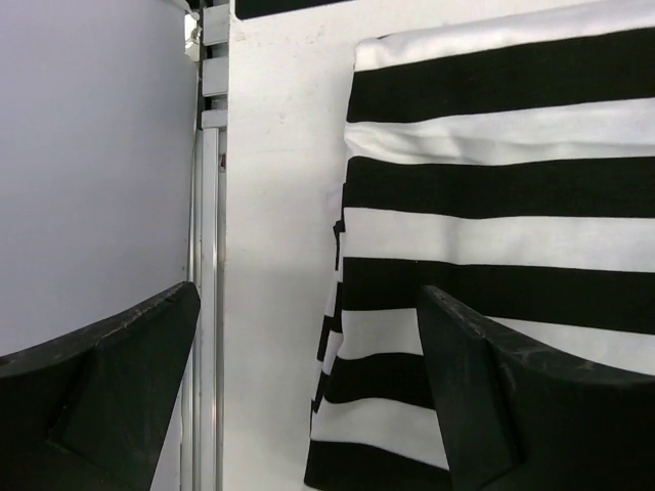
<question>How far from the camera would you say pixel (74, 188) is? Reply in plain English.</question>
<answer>In this image, the depth of pixel (74, 188) is roughly 19 centimetres.</answer>
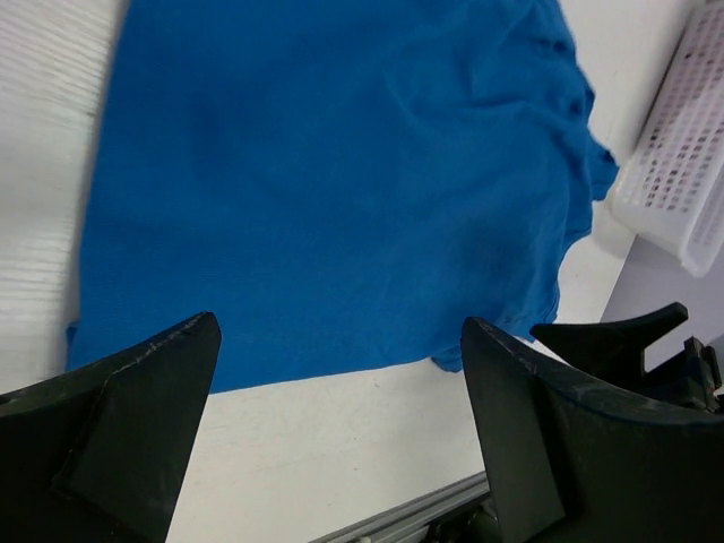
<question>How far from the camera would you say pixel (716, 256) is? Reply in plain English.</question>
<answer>In this image, the depth of pixel (716, 256) is roughly 70 centimetres.</answer>
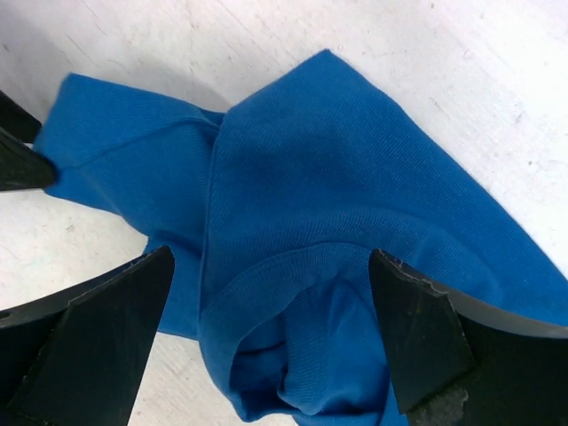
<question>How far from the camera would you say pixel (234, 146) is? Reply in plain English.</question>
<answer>In this image, the depth of pixel (234, 146) is roughly 18 centimetres.</answer>
